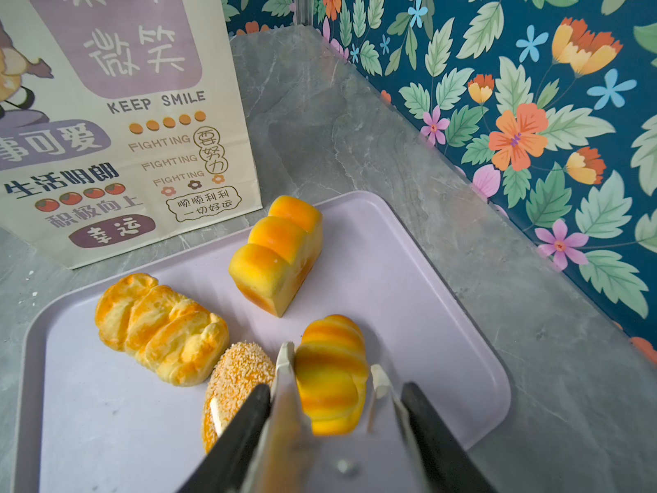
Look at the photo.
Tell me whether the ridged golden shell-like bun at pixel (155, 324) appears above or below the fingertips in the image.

above

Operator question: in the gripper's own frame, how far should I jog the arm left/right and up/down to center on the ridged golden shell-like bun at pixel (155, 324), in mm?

left 145 millimeters / down 72 millimeters

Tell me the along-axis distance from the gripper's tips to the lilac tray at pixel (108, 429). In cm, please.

approximately 7.3 centimeters

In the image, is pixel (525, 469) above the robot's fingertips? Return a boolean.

false

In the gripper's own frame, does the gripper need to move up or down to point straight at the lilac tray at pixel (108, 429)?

down

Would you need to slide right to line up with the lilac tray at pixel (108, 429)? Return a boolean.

false

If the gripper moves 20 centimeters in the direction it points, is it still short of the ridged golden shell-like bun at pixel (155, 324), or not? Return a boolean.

false

